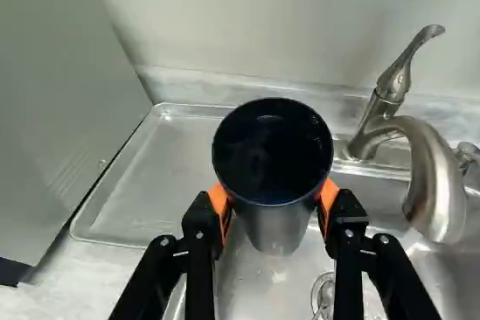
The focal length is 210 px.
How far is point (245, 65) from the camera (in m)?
0.45
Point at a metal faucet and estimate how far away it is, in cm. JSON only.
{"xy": [434, 206], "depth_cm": 18.2}
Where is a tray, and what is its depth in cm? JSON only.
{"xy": [138, 202], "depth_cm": 37.3}
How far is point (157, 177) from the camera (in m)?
0.41
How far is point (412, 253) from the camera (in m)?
0.53
